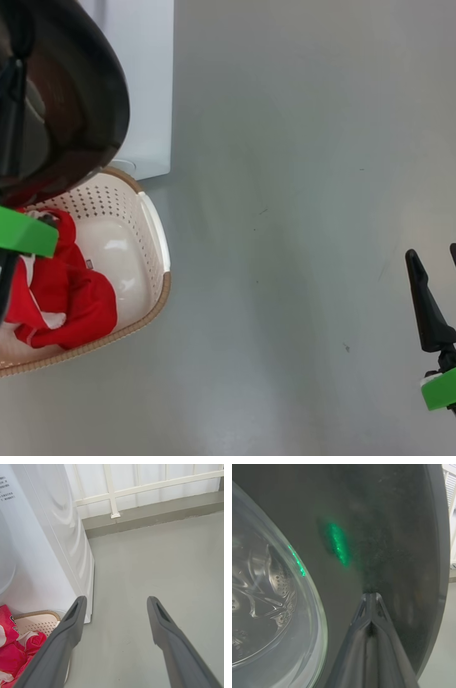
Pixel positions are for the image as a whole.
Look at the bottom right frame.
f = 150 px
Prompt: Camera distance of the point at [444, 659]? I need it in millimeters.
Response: 639 mm, roughly.

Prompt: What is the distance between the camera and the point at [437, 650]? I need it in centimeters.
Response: Estimated at 68.8 cm.

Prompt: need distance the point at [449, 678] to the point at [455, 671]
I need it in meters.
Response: It comes to 0.056 m.

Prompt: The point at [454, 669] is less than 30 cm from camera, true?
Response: No

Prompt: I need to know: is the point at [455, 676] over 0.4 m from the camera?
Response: Yes

